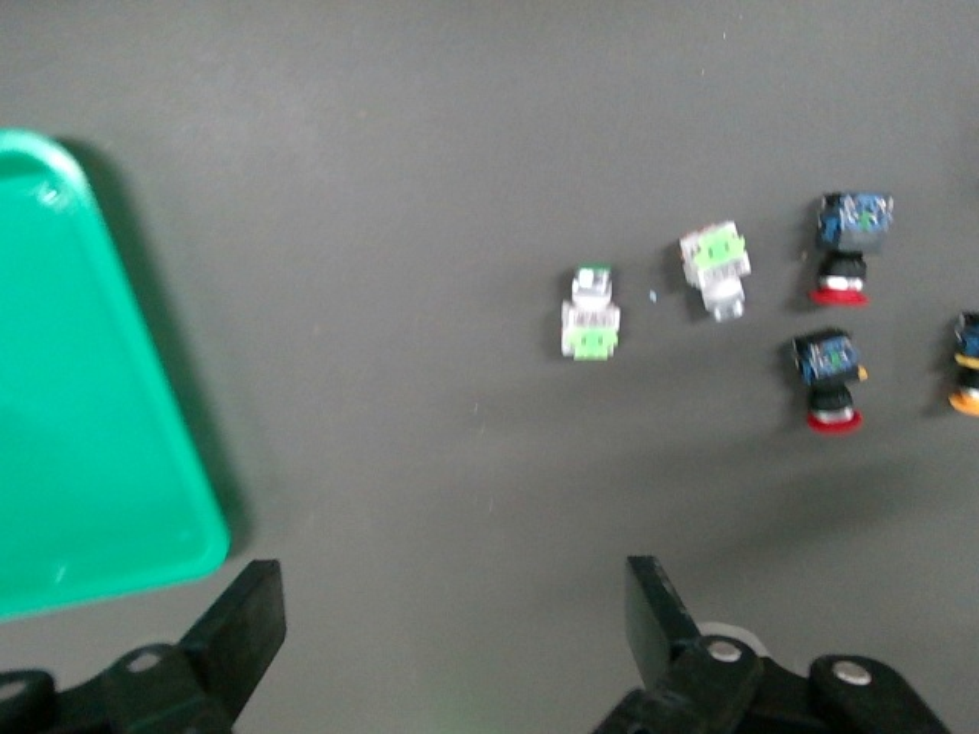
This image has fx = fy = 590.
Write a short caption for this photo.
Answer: A black gripper hovers over a grey surface with a green tray and several small electronic parts.
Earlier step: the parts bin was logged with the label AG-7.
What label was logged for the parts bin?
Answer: AG-7
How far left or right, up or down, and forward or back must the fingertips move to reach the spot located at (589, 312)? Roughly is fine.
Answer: 8 centimetres to the right / 8 centimetres up / 26 centimetres forward
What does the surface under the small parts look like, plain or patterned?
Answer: Plain grey with a few tiny specks
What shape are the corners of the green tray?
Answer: Rounded
